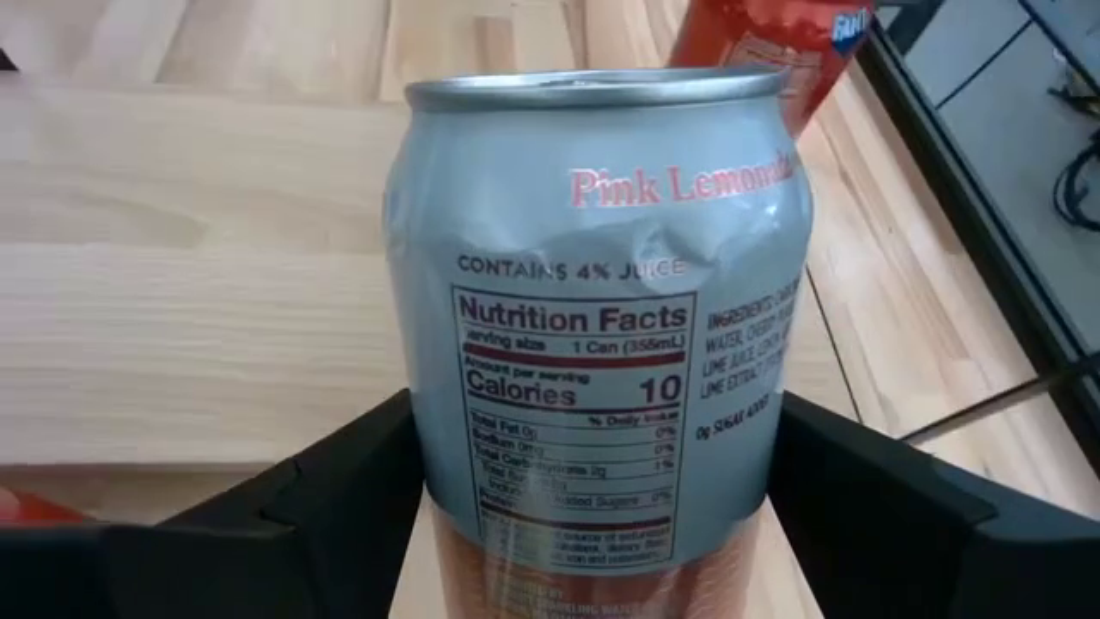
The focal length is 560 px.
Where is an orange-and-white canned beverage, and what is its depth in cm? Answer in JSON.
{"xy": [597, 195], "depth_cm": 6.5}
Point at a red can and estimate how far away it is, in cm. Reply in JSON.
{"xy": [803, 35], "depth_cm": 19.2}
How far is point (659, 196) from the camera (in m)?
0.07
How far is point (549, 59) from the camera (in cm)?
41.7
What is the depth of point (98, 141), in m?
0.27
